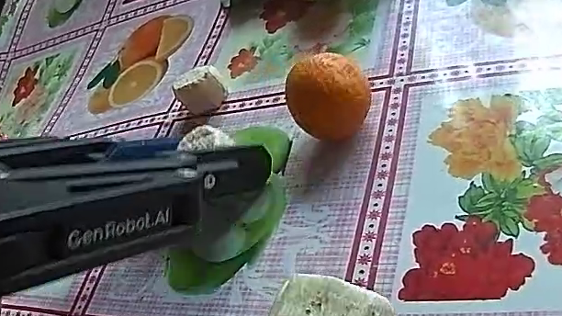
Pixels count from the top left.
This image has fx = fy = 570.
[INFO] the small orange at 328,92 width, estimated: 3.3 centimetres
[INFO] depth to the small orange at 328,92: 21.1 centimetres
